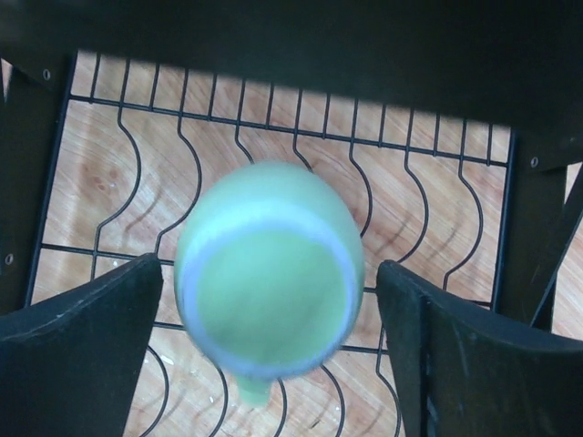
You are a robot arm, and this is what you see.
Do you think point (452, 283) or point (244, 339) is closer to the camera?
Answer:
Point (244, 339)
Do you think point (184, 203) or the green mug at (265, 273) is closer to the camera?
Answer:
The green mug at (265, 273)
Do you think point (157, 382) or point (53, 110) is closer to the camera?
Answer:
Point (53, 110)
